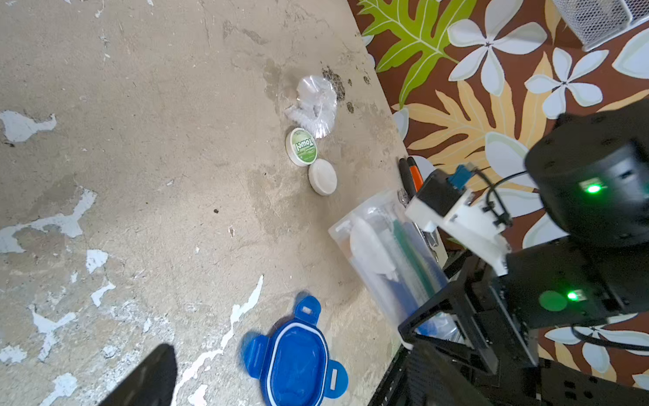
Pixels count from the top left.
Q: Is the surface at (471, 397) further away from the camera than the surface at (402, 353)? Write 1 for yes and 0 for no.
A: 0
Q: Is the surface at (15, 212) further away from the camera than the surface at (242, 69)? Write 1 for yes and 0 for no.
A: 0
Q: Is the surface at (519, 361) further away from the camera than the surface at (511, 14)? Write 1 for yes and 0 for no.
A: 0
Q: I'm checking: the surface at (492, 114) further than 100 centimeters from the camera? Write 1 for yes and 0 for no.
A: 0
Q: Using depth, how far is the surface at (242, 69) from the surface at (15, 212)? Use a full sentence.
A: The surface at (242, 69) and the surface at (15, 212) are 24.8 centimeters apart.
Q: how far the surface at (402, 353) from the surface at (492, 114)
Use a full sentence.
A: The surface at (402, 353) and the surface at (492, 114) are 42.3 centimeters apart.
